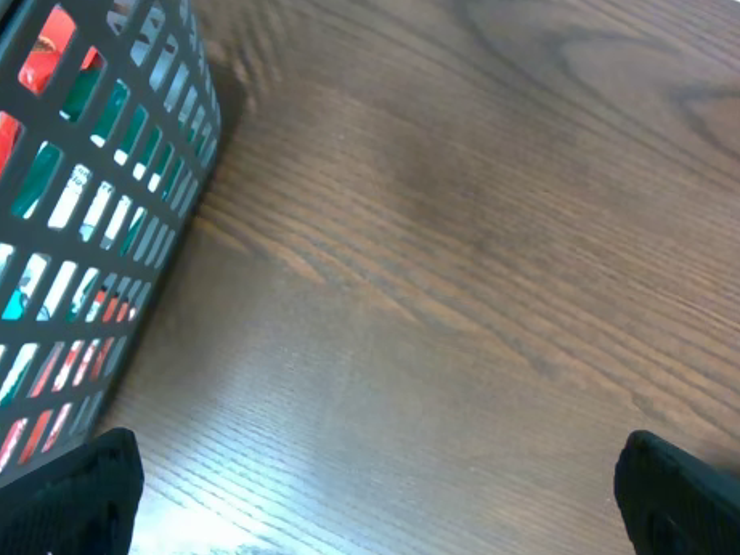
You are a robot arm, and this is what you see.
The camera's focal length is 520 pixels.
<question>At what distance from the camera does point [130, 214] appear (millimeters)?</question>
<answer>275</answer>
<question>Is it point [79, 528] or point [142, 432] that's farther from the camera?</question>
<answer>point [142, 432]</answer>
<question>Is it more than 900 mm from the camera to point [535, 97]?</question>
<answer>No.</answer>
<question>Does the gap between the lens and point [605, 246] exceed 200 mm?</question>
<answer>Yes.</answer>
<question>how far is it point [130, 214] to point [535, 97]
(in millimeters)</question>
<answer>313</answer>
